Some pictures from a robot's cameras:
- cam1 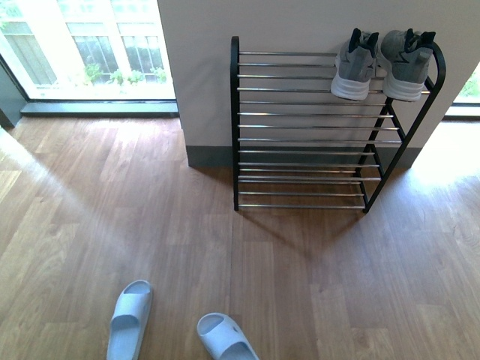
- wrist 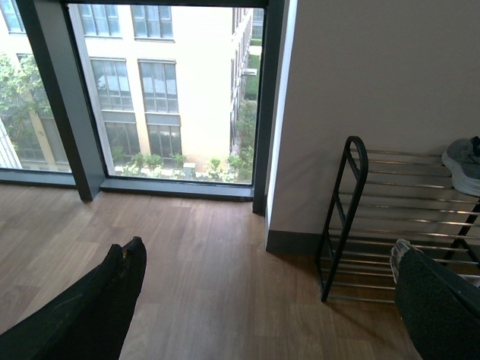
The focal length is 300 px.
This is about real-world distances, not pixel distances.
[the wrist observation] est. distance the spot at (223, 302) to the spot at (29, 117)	3.9 ft.
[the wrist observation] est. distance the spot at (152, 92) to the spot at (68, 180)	2.2 ft.
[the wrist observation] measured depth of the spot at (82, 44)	3.8 ft.
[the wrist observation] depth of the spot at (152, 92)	4.0 ft.
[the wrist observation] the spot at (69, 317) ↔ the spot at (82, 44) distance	4.4 ft.
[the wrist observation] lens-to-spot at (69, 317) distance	0.2 ft.
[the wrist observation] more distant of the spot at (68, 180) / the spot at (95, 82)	The spot at (68, 180).
